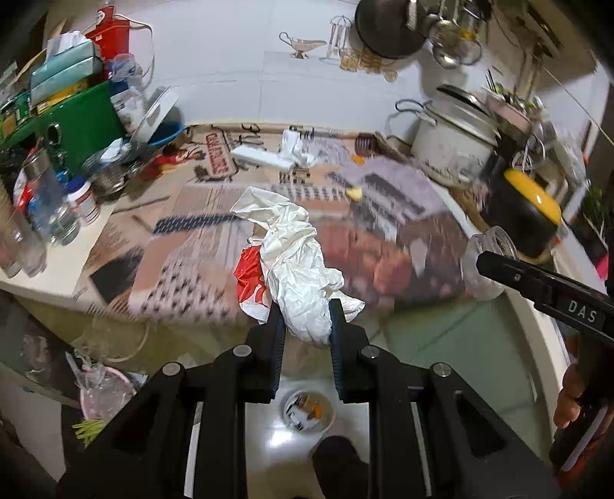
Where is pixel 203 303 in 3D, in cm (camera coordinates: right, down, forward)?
(-12.5, 6.7, 26.0)

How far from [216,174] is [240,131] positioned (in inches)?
9.16

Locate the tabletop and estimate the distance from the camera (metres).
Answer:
[422,330], 0.511 metres

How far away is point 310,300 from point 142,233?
0.336 m

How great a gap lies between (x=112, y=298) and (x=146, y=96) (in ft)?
1.899

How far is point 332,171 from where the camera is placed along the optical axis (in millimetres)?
523

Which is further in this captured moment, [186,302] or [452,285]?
[452,285]

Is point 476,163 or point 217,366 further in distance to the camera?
point 476,163

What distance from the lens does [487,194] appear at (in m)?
0.523

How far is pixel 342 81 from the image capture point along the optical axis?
0.540 meters

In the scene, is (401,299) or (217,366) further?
(401,299)

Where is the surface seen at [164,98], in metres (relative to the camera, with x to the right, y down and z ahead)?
(-0.325, -0.339, 0.380)

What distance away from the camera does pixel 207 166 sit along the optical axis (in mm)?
467

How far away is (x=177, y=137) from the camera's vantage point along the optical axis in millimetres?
483

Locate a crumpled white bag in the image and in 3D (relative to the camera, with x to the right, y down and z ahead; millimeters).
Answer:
(295, 265), at (-7, 10, 133)

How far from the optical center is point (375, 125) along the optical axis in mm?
655

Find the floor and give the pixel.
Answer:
[261, 425]

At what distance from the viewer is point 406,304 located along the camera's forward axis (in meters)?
0.317

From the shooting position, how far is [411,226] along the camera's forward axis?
42.8 cm

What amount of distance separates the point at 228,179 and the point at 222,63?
35.3cm
